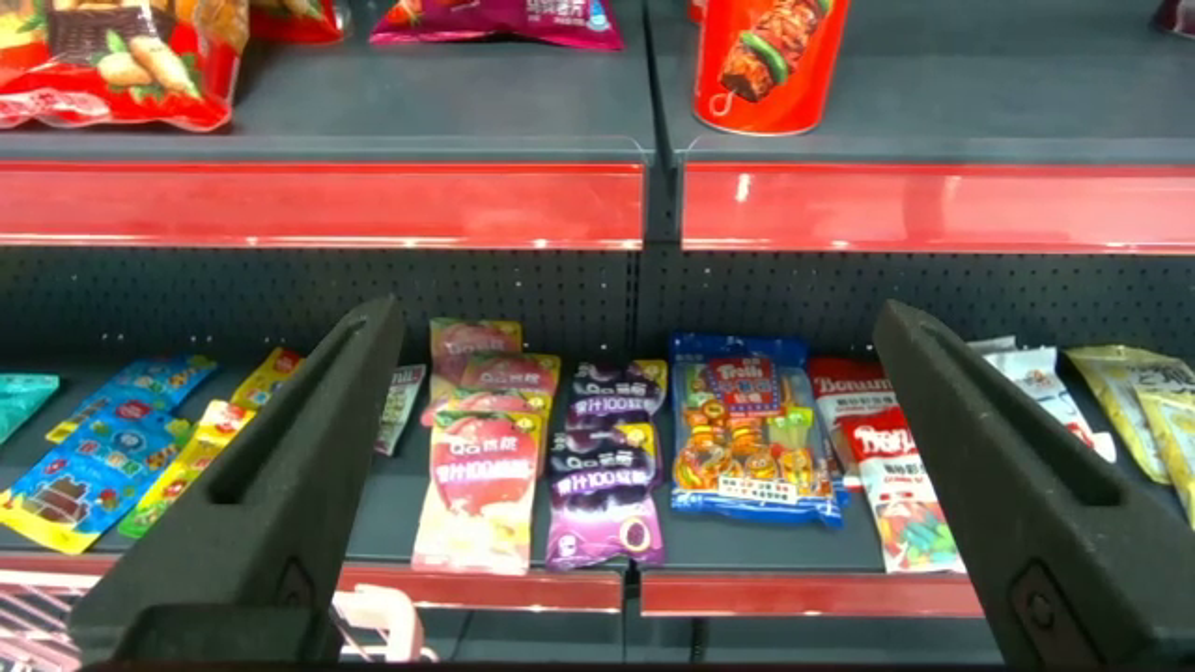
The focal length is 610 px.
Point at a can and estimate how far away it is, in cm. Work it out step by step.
Position in the image: (770, 38)
Endpoints: (697, 67), (833, 67)
Span in the image = 833 - 697 = 136 px
Real span ≈ 6.4 cm
Distance from the camera = focal length × real span / span in the image = 610 × 6.4 / 136 = 28.7 cm
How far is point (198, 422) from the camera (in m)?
0.699
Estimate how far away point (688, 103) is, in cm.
32.5
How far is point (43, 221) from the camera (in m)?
0.299
